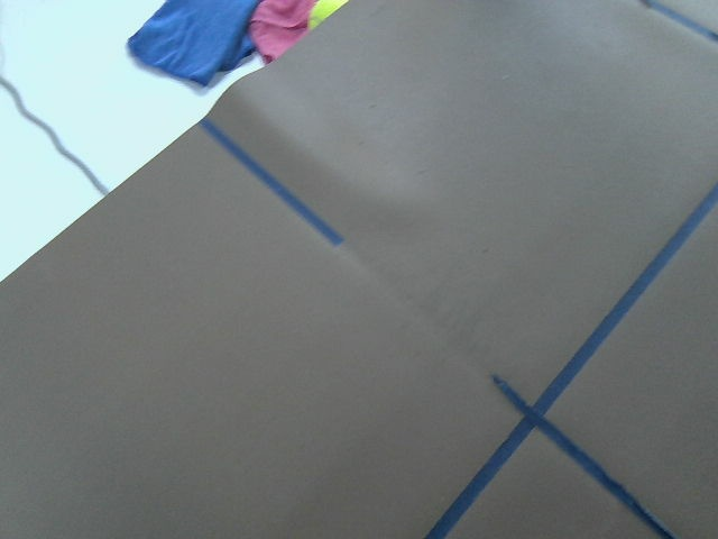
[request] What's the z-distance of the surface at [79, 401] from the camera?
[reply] 42 cm
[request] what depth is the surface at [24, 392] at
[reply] 42 cm
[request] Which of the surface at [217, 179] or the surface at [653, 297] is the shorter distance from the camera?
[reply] the surface at [653, 297]
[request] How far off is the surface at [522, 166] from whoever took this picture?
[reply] 46 cm
